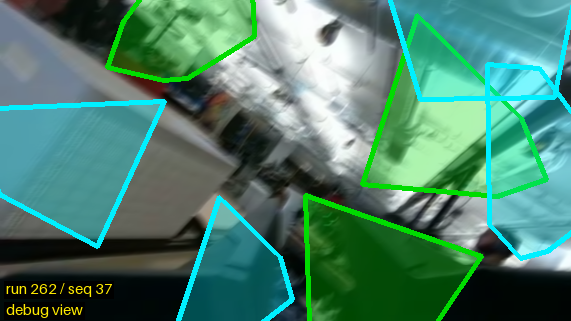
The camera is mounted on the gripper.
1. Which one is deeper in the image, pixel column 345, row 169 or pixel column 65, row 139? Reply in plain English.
Probably pixel column 345, row 169.
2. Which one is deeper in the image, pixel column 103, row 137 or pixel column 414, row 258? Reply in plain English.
Pixel column 103, row 137, I'd say.
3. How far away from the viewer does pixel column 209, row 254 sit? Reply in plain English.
It's 0.064 m away.
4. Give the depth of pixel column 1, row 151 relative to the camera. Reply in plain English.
About 0.320 m.
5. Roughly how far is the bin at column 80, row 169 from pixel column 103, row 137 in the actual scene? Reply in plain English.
Around 0.049 m.
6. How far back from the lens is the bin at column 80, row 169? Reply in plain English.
Around 0.345 m.
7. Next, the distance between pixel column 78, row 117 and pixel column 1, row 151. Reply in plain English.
Looks like 0.102 m.
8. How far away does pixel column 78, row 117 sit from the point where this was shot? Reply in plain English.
I'd estimate 0.308 m.
